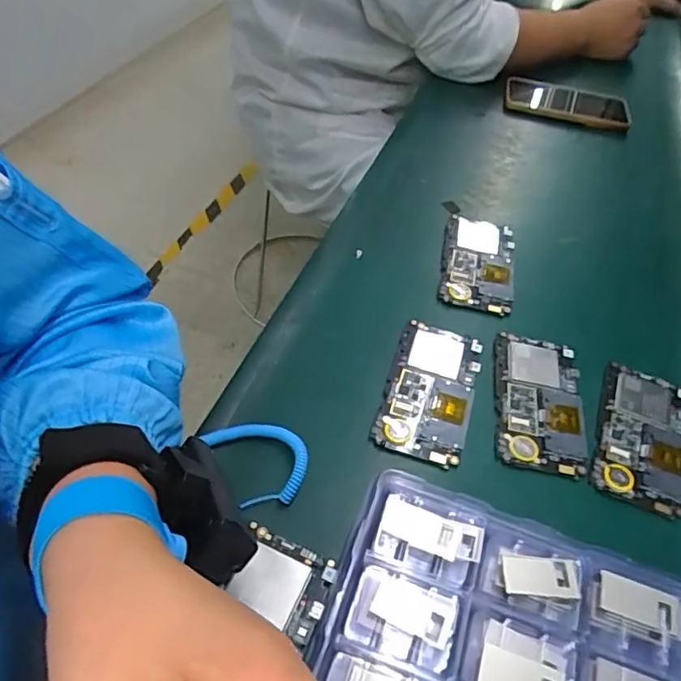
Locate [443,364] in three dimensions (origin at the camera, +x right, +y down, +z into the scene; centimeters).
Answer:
(8.3, 1.9, 47.3)

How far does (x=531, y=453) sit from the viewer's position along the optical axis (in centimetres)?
42.9

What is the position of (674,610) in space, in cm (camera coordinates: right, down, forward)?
(18.9, 15.3, 33.1)

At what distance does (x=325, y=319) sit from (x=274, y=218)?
41.55 inches

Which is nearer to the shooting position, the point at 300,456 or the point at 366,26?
the point at 300,456

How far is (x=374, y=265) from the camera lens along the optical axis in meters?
0.552

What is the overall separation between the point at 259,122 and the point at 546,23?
478 millimetres

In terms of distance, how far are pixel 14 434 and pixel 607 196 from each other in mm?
632

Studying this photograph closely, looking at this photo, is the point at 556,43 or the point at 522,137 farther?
the point at 556,43

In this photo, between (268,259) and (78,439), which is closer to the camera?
(78,439)

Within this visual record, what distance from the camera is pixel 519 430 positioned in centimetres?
44.2

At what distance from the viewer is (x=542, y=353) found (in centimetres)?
49.5

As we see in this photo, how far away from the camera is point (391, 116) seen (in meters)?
0.930

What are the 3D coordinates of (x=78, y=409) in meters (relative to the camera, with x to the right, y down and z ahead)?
(-0.119, 0.031, 0.264)

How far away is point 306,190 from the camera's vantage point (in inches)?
39.57

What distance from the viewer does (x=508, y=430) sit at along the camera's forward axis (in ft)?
1.451

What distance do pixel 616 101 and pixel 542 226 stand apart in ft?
1.115

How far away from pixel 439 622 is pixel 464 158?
21.05 inches

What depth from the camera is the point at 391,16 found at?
759 millimetres

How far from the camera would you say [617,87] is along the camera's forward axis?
83.9 centimetres

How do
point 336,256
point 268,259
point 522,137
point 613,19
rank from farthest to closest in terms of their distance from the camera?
point 268,259 → point 613,19 → point 522,137 → point 336,256

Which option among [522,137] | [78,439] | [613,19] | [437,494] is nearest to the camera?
[78,439]

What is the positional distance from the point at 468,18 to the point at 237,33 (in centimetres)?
35.7
